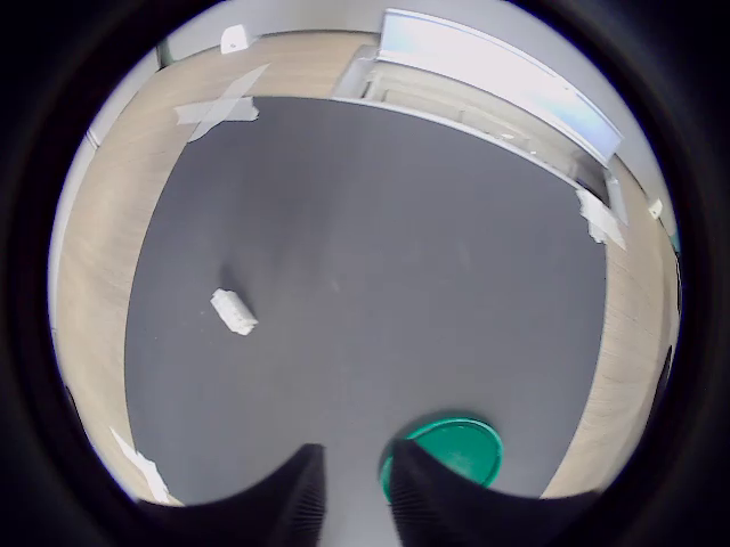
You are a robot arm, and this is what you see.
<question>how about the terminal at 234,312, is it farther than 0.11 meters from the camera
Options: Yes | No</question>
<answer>Yes</answer>
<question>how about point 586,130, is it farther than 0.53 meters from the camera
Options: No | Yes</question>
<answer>No</answer>
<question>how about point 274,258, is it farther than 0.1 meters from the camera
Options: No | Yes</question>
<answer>Yes</answer>
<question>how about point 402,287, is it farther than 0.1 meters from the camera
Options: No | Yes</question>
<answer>Yes</answer>
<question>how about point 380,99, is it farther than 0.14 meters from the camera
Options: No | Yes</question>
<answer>Yes</answer>
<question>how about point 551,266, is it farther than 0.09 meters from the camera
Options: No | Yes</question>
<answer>Yes</answer>
